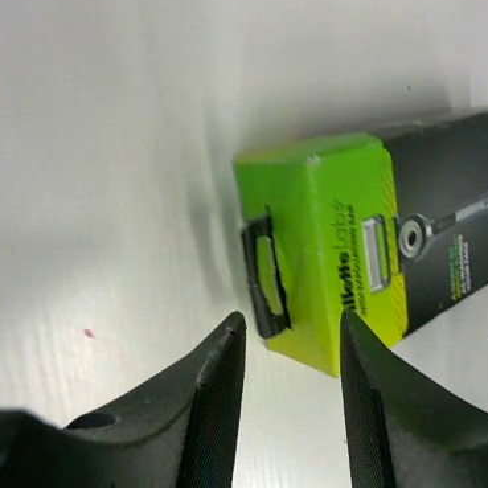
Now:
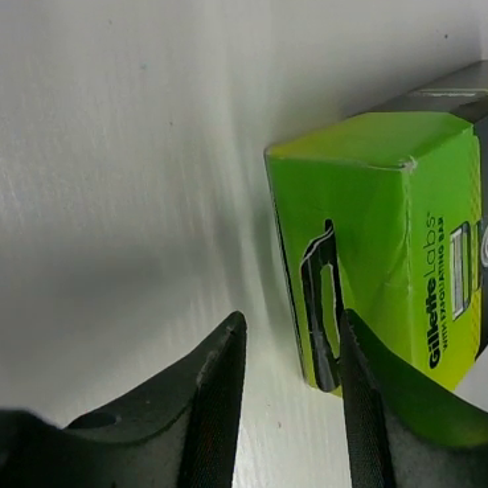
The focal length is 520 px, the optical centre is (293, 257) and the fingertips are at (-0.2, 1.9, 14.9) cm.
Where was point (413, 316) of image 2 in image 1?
[325, 278]
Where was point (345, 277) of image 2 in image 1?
[279, 248]
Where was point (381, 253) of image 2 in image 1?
[299, 227]
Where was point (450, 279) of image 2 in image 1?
[365, 258]
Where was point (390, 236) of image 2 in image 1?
[304, 213]
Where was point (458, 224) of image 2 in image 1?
[370, 214]
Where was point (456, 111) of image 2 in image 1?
[373, 132]
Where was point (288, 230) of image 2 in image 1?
[246, 217]
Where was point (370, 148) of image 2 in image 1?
[297, 153]
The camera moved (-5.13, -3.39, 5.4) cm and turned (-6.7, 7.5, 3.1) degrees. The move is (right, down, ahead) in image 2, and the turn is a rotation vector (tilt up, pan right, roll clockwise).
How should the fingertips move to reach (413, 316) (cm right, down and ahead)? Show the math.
In image 1: (325, 278)
Lens distortion: small
Without the rotation = (325, 278) rotated by (6.7, -7.5, -3.1) degrees = (256, 217)
Shift in x = 256 − 413 = -157 px
Pixels from centre = 256 − 293 = -37 px
Depth = (focal length × move right − pixels from centre × move ahead) ÷ shift = (520 × (-5.13) − (-37) × 5.4) ÷ (-157) = (-2667.6 − (-199.8)) ÷ (-157) = -2467.8 ÷ (-157) = 15.7 cm
Right of the camera = (x − centre x) × depth ÷ focal length = (413 − 293) × 15.7 ÷ 520 = 3.6 cm
Down from the camera = (y − centre y) × depth ÷ focal length = (316 − 257) × 15.7 ÷ 520 = 1.8 cm
From the fingertips = (right, down, depth) − fingertips = (3.6, 1.8, 15.7) − (-0.2, 1.9, 14.9) = (3.8, -0.1, 0.8) cm
Between the fingers? maybe
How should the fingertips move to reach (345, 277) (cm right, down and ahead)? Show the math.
In image 1: (279, 248)
Lens distortion: small
Without the rotation = (279, 248) rotated by (6.7, -7.5, -3.1) degrees = (208, 189)
Shift in x = 208 − 345 = -137 px
Pixels from centre = 208 − 293 = -85 px
Depth = (focal length × move right − pixels from centre × move ahead) ÷ shift = (520 × (-5.13) − (-85) × 5.4) ÷ (-137) = (-2667.6 − (-459)) ÷ (-137) = -2208.6 ÷ (-137) = 16.1 cm
Right of the camera = (x − centre x) × depth ÷ focal length = (345 − 293) × 16.1 ÷ 520 = 1.6 cm
Down from the camera = (y − centre y) × depth ÷ focal length = (277 − 257) × 16.1 ÷ 520 = 0.6 cm
From the fingertips = (right, down, depth) − fingertips = (1.6, 0.6, 16.1) − (-0.2, 1.9, 14.9) = (1.8, -1.3, 1.2) cm
Between the fingers? no
